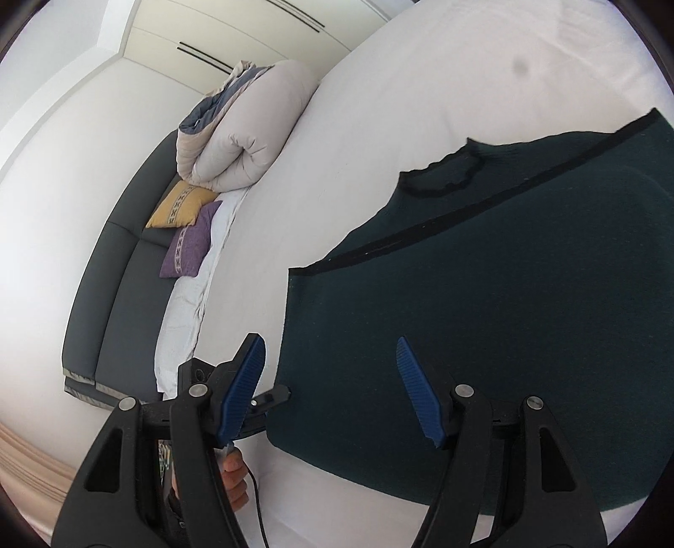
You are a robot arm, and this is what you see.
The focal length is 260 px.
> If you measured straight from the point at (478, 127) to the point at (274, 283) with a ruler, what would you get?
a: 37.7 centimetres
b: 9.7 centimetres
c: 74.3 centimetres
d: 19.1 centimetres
a
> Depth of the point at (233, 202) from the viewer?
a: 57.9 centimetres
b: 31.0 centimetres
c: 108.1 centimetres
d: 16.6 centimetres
c
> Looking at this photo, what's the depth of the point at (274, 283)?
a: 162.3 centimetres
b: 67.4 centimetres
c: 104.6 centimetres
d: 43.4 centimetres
d
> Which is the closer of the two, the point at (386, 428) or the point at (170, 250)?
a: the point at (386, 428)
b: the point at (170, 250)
a
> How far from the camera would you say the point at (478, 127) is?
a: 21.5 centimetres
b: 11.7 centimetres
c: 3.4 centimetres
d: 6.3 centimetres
a
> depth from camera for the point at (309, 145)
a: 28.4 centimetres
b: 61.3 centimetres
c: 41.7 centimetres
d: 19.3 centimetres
b
